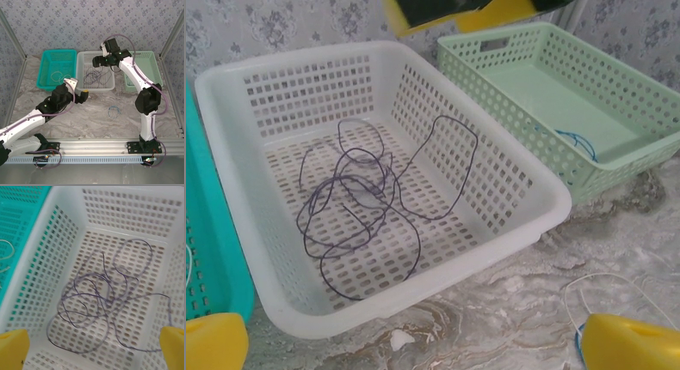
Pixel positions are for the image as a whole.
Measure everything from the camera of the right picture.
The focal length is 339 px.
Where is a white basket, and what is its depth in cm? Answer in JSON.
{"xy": [533, 223], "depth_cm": 27.0}
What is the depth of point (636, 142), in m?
0.532
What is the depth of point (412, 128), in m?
0.462
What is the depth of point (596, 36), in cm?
70.0
